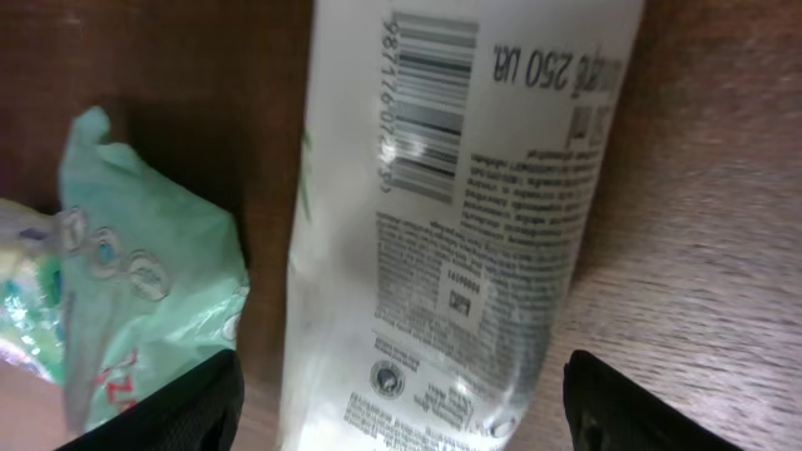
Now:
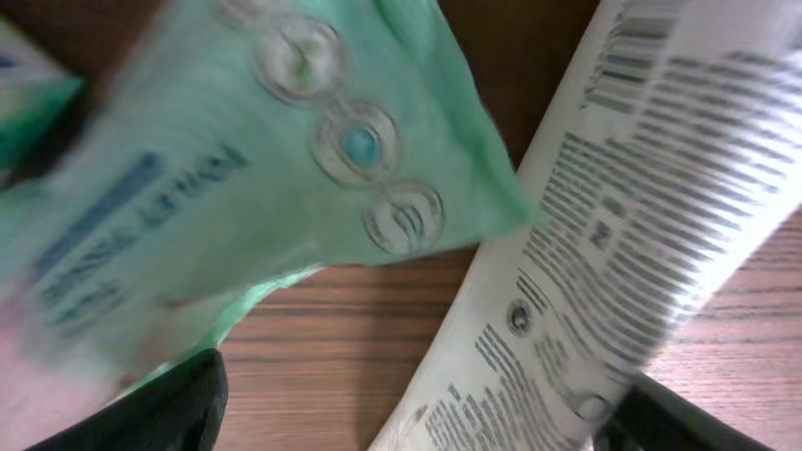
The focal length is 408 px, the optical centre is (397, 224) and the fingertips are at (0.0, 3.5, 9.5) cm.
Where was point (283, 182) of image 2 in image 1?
[89, 295]
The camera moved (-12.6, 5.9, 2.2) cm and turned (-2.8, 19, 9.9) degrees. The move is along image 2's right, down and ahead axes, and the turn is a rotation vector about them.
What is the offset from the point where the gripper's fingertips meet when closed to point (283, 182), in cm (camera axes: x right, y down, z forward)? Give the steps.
Match in image 1: (89, 295)
Lens distortion: small
With the camera's turn undone = (89, 295) rotated by (2.8, -19, -9.9) degrees = (-174, 386)
Parallax in x = -174 − 283 = -457 px
Pixels from centre = -174 − 397 = -571 px
Depth = (focal length × move right − pixels from centre × move ahead) / parallax = (408 × (-12.6) − (-571) × 2.2) / (-457) = (-5140.8 − (-1256.2)) / (-457) = -3884.6 / (-457) = 8.5 cm
Right of the camera = (x − centre x) × depth / focal length = (283 − 397) × 8.5 / 408 = -2.4 cm
Down from the camera = (y − centre y) × depth / focal length = (182 − 224) × 8.5 / 408 = -0.9 cm
From the fingertips = (right, down, depth) − fingertips = (-2.4, -0.9, 8.5) − (0.0, 3.5, 9.5) = (-2.4, -4.4, -1.0) cm
Would closing now pinch that exact spot? no
